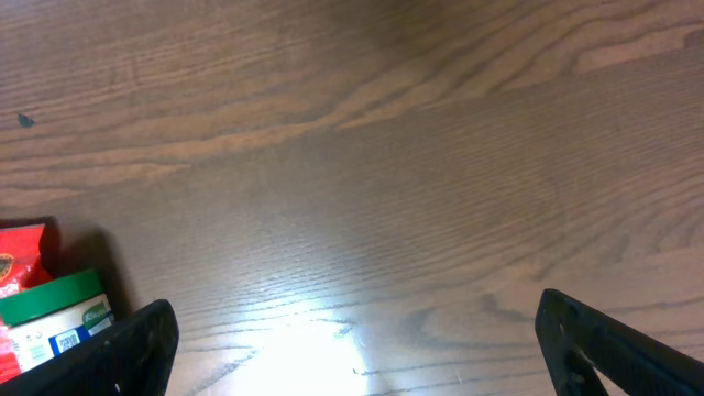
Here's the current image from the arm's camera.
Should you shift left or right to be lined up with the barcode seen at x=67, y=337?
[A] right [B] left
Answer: [B] left
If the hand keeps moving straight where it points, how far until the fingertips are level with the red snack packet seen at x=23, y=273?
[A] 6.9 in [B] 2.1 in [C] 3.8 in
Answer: [A] 6.9 in
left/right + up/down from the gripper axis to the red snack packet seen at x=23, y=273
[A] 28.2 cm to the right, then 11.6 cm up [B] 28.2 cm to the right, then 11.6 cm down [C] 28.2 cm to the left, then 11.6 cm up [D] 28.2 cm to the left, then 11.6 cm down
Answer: [D] 28.2 cm to the left, then 11.6 cm down
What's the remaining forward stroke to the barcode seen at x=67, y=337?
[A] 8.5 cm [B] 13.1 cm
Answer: [B] 13.1 cm
